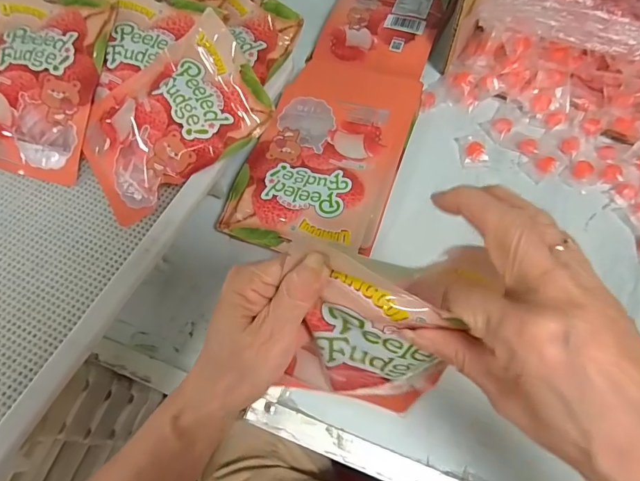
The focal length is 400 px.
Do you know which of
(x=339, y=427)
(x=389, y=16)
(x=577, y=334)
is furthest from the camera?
(x=389, y=16)

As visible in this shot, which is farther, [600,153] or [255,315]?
[600,153]

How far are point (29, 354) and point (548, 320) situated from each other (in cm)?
43.6

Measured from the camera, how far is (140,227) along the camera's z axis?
17.30 inches

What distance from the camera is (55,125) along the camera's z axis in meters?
0.459

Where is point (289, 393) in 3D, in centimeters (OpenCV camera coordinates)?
(-3.0, 15.0, 40.6)

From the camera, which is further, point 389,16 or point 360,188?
point 389,16

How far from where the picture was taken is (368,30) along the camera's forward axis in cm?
55.9

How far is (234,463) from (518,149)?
20.73 inches

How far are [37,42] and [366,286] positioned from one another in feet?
1.601

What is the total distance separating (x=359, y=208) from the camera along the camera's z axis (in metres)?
0.440

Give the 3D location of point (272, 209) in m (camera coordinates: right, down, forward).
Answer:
(-0.053, -0.035, 0.452)

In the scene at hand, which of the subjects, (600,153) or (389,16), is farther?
(389,16)

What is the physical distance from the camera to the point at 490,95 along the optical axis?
0.523 m

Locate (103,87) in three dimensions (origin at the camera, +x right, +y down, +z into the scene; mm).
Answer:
(-246, -174, 456)

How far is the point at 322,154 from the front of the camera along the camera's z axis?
48.1 cm

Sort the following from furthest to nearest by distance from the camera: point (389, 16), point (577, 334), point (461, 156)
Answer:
point (389, 16) → point (461, 156) → point (577, 334)

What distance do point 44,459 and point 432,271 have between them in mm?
428

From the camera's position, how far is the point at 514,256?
0.175 m

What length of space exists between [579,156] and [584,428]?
0.446m

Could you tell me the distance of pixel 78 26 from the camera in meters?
0.452

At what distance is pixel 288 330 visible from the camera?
8.54 inches

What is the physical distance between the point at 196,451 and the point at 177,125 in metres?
0.306
